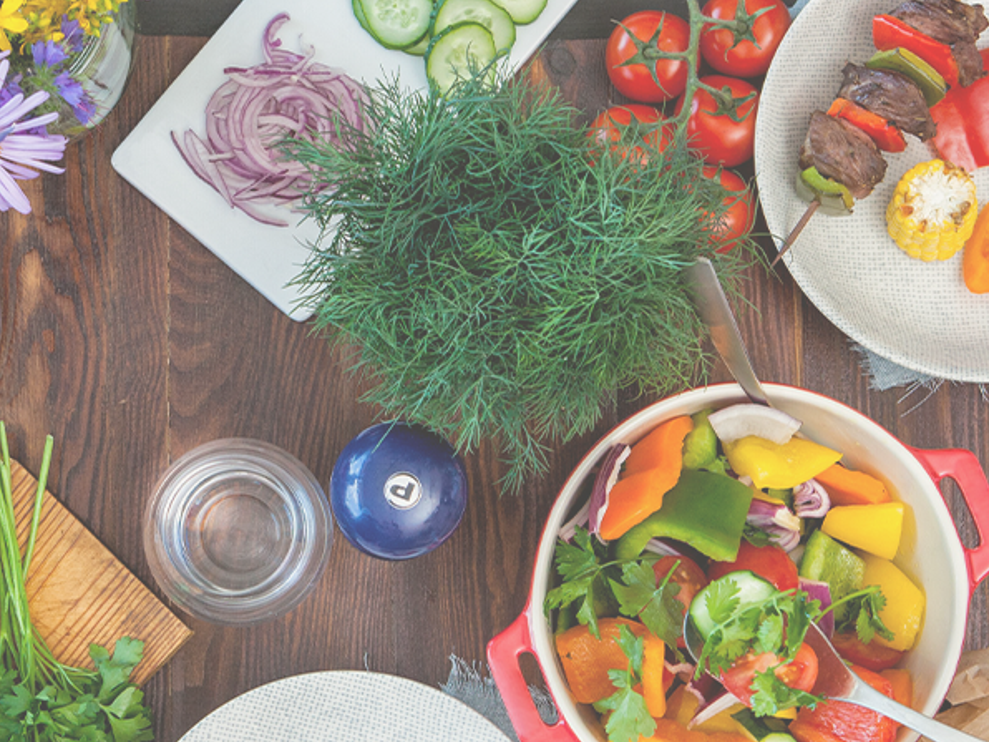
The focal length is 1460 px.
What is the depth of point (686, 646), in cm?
61.9
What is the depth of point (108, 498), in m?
0.682
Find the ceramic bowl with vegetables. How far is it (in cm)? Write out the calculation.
Pixel: (744, 600)
Opposite edges: (510, 709), (988, 485)
Apparent size = √((988 − 510)² + (709 − 485)²) = 528 px
Real size ≈ 22.0 cm
Depth = focal length × real size ÷ apparent size = 1460 × 22.0 ÷ 528 = 60.8 cm
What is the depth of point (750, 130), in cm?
66.6
